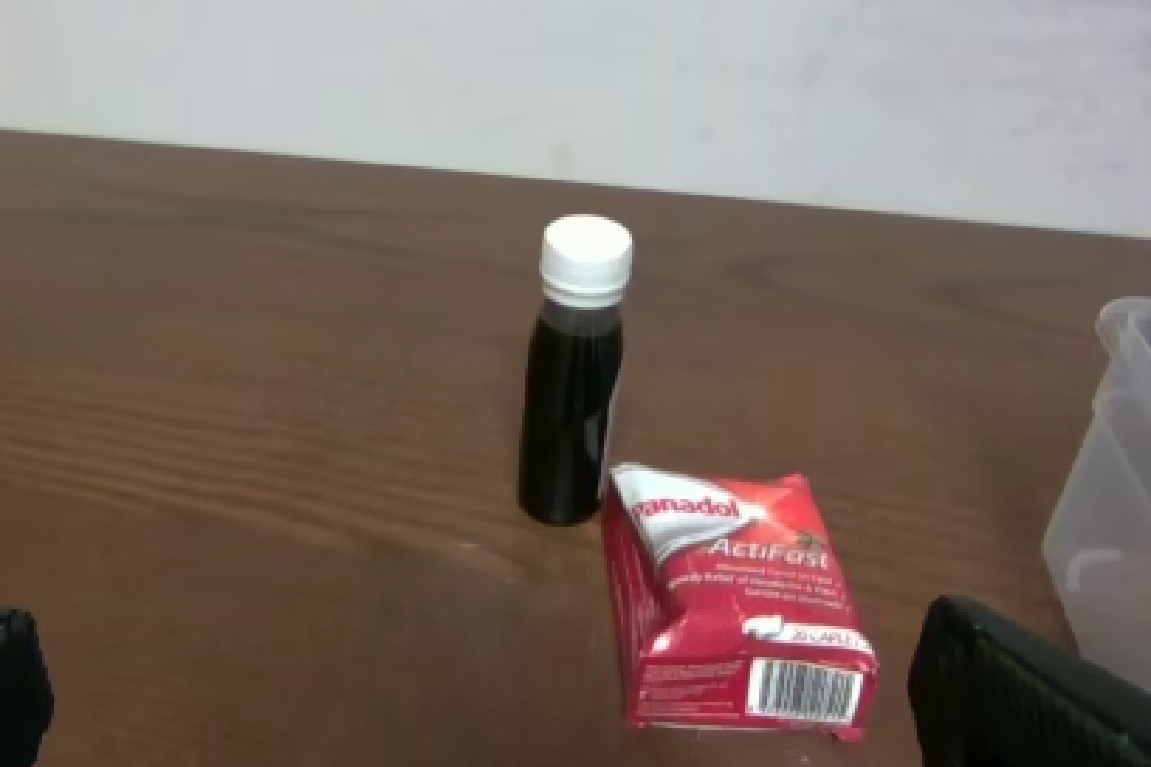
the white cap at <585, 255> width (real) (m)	0.028
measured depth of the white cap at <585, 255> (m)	0.297
